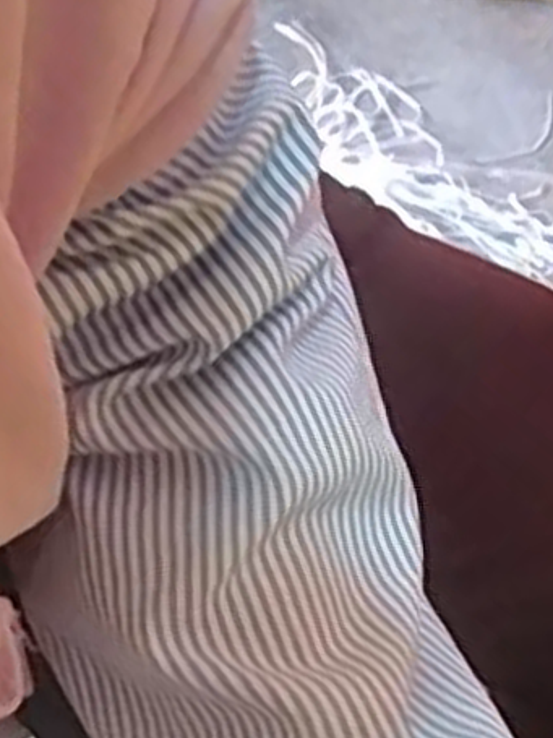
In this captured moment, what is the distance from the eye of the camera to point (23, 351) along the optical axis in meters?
0.225

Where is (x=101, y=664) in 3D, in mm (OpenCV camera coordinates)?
(-46, 77, 310)

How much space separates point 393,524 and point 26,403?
124 millimetres

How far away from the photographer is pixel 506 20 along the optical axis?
1.422m

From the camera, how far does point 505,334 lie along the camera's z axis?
1.520 feet

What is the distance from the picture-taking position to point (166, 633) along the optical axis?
0.289 metres

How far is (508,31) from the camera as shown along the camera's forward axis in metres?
1.409

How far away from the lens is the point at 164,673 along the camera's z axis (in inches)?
11.40

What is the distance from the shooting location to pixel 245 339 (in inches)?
11.66

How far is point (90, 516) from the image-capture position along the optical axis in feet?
0.986

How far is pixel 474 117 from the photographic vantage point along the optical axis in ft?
4.425

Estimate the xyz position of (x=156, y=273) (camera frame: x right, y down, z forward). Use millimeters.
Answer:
(-29, -23, 285)

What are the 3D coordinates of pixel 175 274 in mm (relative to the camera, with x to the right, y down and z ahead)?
(-24, -23, 288)

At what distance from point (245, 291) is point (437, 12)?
1.251 meters
